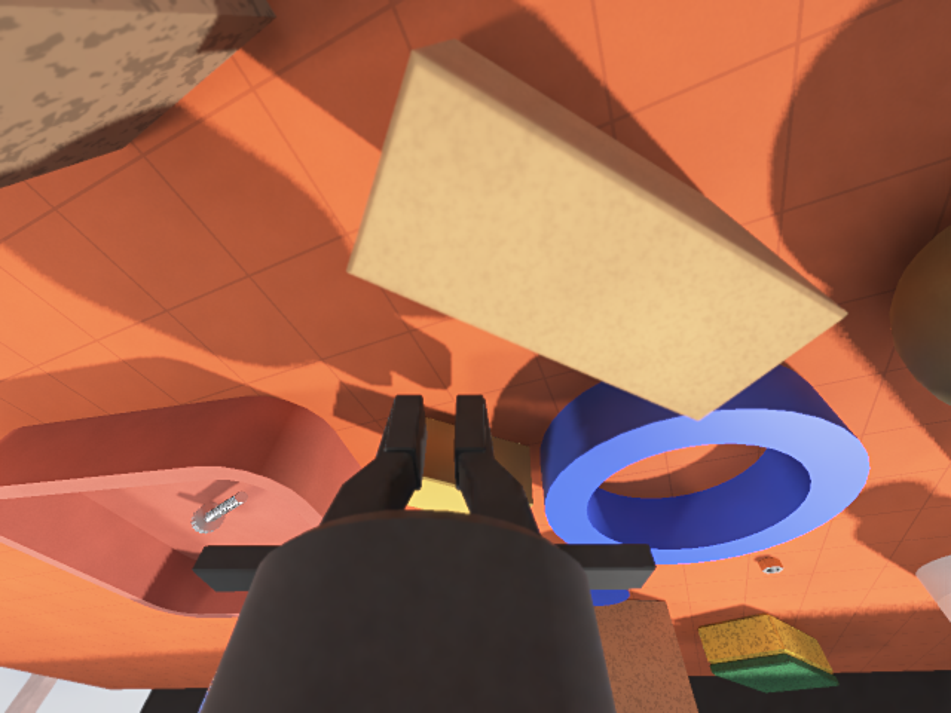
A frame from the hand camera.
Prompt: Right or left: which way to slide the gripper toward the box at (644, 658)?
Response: Right

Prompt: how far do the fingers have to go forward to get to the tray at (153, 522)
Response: ~0.023 meters

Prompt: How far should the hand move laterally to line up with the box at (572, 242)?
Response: Right: 0.024 meters

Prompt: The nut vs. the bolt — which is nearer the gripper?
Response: The bolt

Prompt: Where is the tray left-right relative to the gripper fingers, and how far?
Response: Left: 0.174 meters

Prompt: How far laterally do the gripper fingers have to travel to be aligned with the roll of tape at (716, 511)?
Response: Right: 0.119 meters

